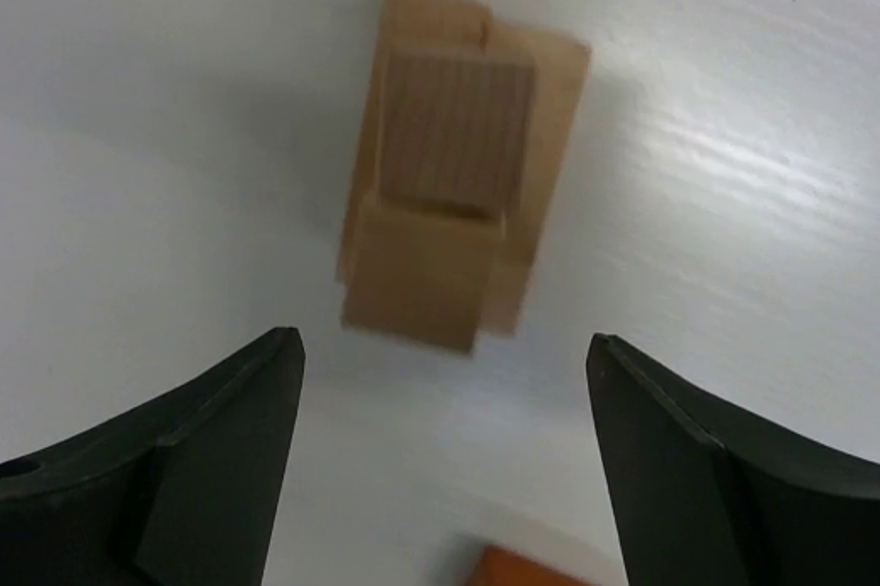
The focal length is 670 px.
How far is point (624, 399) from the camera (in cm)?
11.8
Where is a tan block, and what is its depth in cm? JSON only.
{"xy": [423, 265], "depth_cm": 13.8}
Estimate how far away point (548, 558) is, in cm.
20.9
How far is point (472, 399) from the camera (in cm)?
19.4
